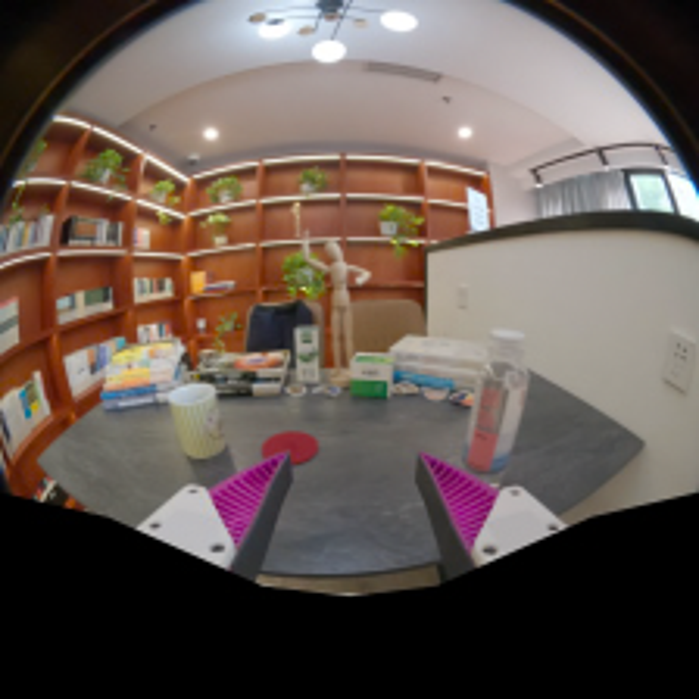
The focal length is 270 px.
**What distance separates the white partition at (x=578, y=313) from the camera?
a) 4.1 in
b) 18.2 in
c) 8.6 in
d) 1.9 in**
b) 18.2 in

**What distance separates the pale translucent cup at (x=198, y=419) from the camera?
a) 8.3 in
b) 13.0 in**
b) 13.0 in

**What distance separates the point at (x=391, y=244) from the camera?
a) 332.7 in
b) 101.3 in
c) 183.6 in**
b) 101.3 in

**What distance separates the grey table at (x=344, y=469) from the camera?
a) 13.5 in
b) 6.4 in**
a) 13.5 in

**What distance separates the point at (x=566, y=291) from the camera?
a) 9.6 in
b) 19.7 in**
b) 19.7 in

**What distance separates the point at (x=410, y=388) from the camera?
a) 11.0 in
b) 23.5 in**
b) 23.5 in

**From the camera's point of view, which is nearer: the point at (x=419, y=244) or the point at (x=482, y=254)?
a) the point at (x=482, y=254)
b) the point at (x=419, y=244)**
a) the point at (x=482, y=254)

**how far away is the point at (x=188, y=148) from the camera in this shot
a) 65.3 in
b) 34.3 in
c) 18.0 in
d) 124.3 in**
a) 65.3 in

